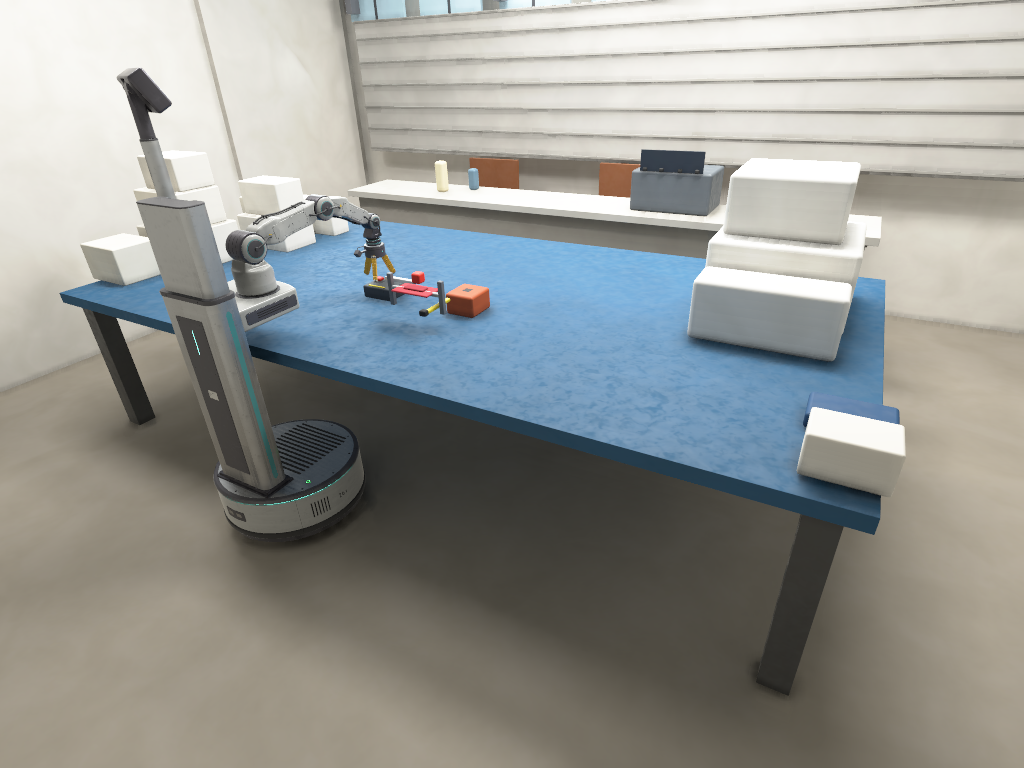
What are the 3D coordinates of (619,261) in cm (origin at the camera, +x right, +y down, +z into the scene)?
(53.6, -61.1, 289.8)

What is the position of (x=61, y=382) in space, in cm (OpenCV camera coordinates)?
(-276.4, -0.9, 356.7)

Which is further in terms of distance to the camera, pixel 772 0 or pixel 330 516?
pixel 772 0

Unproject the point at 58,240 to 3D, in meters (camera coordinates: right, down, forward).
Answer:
(-2.788, -0.882, 3.574)

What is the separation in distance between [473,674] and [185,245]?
1.565 meters

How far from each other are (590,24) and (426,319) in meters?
2.820

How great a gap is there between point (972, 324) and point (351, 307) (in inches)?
155.00

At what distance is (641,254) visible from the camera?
298.6 centimetres

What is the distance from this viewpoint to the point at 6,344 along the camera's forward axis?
3457mm

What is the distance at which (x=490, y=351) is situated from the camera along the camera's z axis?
2056 millimetres

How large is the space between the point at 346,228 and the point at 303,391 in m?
1.037

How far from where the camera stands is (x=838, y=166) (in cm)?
210.4

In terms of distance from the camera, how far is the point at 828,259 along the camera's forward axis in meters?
1.956

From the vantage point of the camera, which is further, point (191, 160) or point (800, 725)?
point (191, 160)

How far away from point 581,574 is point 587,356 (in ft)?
2.604

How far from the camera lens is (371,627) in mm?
1942

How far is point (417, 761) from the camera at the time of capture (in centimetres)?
156.5

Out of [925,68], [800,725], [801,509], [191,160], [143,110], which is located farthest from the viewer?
[925,68]

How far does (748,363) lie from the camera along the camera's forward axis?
1.912 metres

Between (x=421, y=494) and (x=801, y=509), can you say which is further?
(x=421, y=494)

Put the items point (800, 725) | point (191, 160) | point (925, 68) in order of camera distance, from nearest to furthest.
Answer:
point (800, 725) < point (191, 160) < point (925, 68)

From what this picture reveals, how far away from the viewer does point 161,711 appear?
5.616 feet

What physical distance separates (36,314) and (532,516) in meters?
3.357
